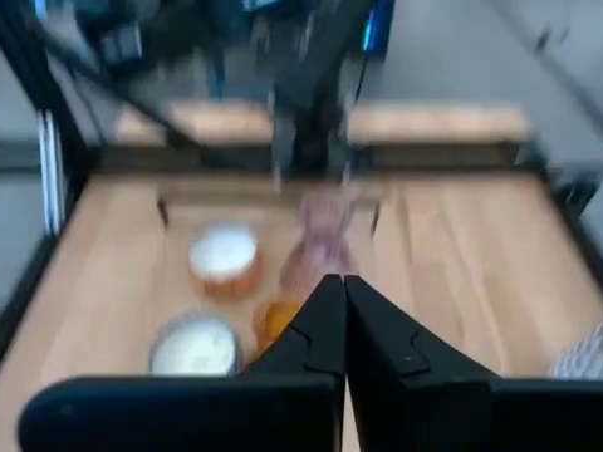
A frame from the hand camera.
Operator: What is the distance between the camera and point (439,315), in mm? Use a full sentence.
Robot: Along the camera's viewing axis, point (439,315) is 486 mm out.
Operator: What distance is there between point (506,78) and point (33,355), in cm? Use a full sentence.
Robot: The vector from point (506,78) to point (33,355) has a length of 267.5 cm.
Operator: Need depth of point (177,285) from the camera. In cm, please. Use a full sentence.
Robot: Relative to the camera, point (177,285) sits at a depth of 51.5 cm.
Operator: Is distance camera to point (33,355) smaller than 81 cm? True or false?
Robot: True.
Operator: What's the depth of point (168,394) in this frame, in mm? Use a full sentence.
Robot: Measured from the camera, point (168,394) is 34 mm away.
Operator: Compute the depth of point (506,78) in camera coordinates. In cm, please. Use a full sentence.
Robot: The distance from the camera to point (506,78) is 239.9 cm.
